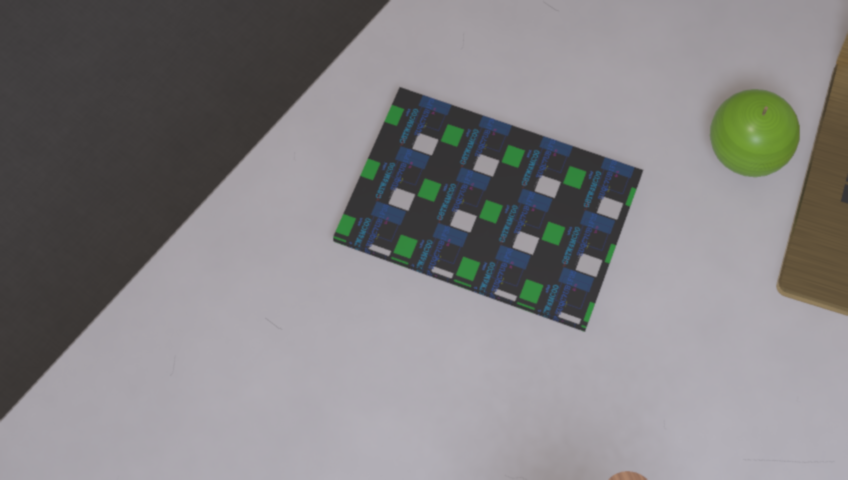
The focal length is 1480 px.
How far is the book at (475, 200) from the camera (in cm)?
120.3
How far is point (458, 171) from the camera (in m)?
1.203
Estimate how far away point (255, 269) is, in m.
1.180
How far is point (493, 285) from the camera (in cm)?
116.4
